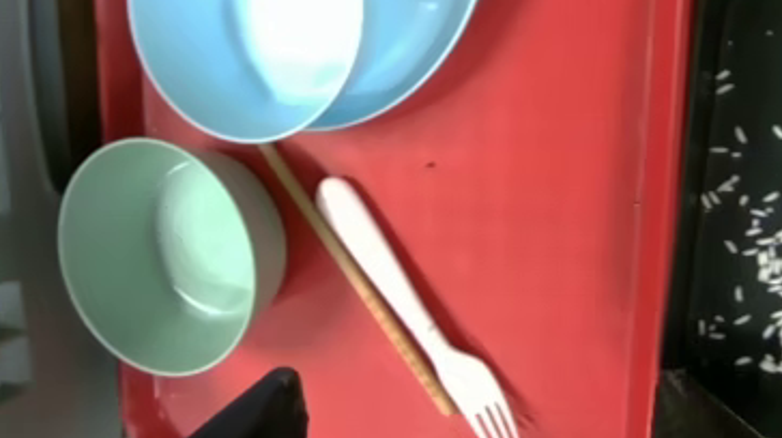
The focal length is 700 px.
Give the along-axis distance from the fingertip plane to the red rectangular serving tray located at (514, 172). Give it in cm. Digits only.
22
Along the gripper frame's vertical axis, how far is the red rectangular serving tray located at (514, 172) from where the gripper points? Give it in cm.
down: 7
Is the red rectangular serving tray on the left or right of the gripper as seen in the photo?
right
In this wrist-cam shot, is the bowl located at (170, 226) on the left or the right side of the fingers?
left
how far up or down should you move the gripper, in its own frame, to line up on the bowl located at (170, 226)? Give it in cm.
down: 13
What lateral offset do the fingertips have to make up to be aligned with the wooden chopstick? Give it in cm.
left: 5
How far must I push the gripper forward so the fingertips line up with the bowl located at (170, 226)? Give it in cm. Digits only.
26
